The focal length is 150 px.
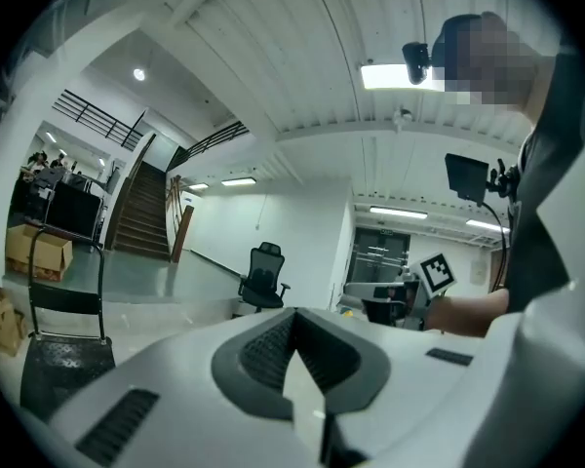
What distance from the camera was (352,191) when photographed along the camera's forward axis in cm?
314.4

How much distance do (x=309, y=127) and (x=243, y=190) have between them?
110.58 inches

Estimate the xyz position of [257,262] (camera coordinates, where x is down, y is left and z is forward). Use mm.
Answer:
(410, 494, 2049)

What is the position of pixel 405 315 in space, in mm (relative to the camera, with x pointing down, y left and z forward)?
(136, -187, 190)

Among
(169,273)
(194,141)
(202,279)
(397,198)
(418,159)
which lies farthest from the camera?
(194,141)

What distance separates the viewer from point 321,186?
295.5 centimetres

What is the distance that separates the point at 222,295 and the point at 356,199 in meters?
3.362

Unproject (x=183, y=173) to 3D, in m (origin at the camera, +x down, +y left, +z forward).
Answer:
(-1.938, 3.451, 3.892)

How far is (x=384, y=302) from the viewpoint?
21.0 cm

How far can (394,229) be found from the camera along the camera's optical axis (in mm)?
3792

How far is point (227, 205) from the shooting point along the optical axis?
4211 millimetres

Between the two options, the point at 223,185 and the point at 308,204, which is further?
the point at 223,185

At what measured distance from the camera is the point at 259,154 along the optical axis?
2.459 meters

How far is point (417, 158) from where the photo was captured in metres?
1.628

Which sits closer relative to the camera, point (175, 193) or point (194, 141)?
point (175, 193)

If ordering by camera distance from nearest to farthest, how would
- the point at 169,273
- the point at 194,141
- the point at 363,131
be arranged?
1. the point at 363,131
2. the point at 169,273
3. the point at 194,141

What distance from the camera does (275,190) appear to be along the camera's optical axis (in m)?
3.481

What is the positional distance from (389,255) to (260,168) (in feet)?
15.054

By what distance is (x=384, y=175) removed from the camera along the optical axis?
7.482ft

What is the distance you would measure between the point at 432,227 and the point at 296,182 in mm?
4118

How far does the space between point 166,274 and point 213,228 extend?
258.8 centimetres

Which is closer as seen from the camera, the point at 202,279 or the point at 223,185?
the point at 202,279

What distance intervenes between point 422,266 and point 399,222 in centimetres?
462.8
